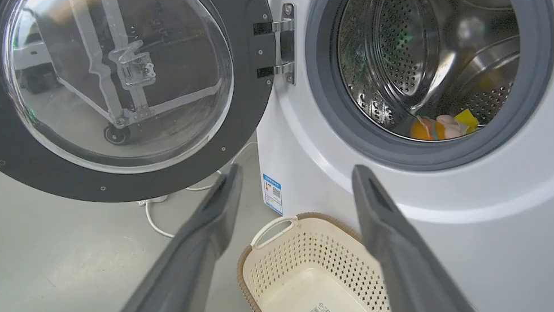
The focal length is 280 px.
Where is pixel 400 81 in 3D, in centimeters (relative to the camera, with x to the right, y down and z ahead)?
(34.3, -20.9, 75.4)

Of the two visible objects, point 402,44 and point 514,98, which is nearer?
point 514,98

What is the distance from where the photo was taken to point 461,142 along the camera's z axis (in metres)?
0.358

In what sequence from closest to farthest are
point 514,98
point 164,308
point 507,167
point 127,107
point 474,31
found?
point 164,308 < point 514,98 < point 507,167 < point 127,107 < point 474,31

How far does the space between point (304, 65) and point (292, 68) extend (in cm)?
2.8

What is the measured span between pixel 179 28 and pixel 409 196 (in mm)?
424

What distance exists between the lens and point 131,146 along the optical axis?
0.396 metres

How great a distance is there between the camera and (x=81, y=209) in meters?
0.873

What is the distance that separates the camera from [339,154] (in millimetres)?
528

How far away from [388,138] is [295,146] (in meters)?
0.195

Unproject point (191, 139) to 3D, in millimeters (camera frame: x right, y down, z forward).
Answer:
(-128, -24, 419)

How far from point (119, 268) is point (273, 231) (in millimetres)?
391

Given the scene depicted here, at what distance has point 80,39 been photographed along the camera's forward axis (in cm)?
33.4

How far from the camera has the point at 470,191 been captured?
370 mm

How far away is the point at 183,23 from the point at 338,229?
0.457 meters

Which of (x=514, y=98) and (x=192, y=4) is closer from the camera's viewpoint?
(x=514, y=98)

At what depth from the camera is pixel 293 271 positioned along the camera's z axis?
63.2 cm

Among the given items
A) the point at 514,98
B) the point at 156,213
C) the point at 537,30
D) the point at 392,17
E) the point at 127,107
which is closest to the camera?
the point at 537,30

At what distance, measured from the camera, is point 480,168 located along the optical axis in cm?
34.9

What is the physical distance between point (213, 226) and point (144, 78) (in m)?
0.351

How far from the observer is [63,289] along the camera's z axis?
2.117 feet

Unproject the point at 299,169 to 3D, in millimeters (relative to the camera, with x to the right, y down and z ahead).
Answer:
(49, 30, 612)

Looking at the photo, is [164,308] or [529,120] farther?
[529,120]
